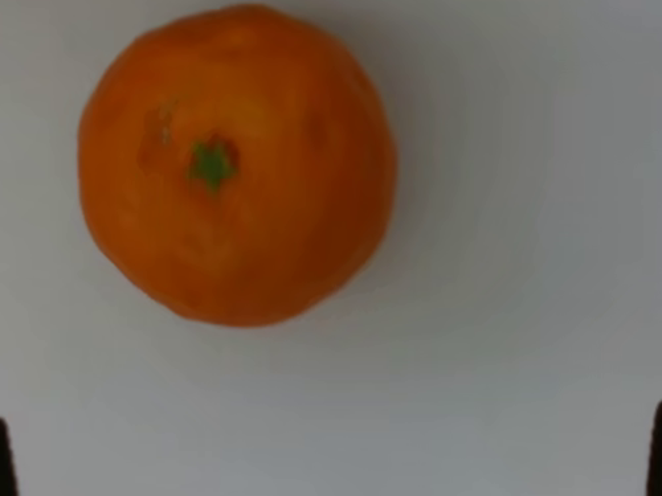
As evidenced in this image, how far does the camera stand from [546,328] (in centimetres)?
22.8

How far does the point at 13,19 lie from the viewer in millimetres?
222

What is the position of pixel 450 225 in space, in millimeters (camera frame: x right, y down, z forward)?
(33, -6, 226)

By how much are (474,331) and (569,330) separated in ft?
0.09

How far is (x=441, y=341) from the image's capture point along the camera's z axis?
22.9 centimetres

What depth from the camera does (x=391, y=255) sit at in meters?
0.23

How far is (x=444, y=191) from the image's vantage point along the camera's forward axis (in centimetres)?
22.5

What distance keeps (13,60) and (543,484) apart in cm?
19.0

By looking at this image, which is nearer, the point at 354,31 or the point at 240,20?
the point at 240,20

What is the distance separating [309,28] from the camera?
0.19 metres

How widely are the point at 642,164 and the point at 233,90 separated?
118 millimetres

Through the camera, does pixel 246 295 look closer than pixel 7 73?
Yes

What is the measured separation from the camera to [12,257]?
0.23 meters

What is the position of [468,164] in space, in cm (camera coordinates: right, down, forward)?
(3.8, -2.3, 22.4)

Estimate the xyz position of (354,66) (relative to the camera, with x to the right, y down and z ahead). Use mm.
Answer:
(6, -44, 194)

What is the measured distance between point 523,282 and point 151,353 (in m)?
0.11

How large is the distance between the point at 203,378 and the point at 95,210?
68mm

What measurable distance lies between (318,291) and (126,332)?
0.232 ft

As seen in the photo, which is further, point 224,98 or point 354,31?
point 354,31

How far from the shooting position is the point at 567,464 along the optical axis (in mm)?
231

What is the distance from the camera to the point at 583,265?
0.23 m
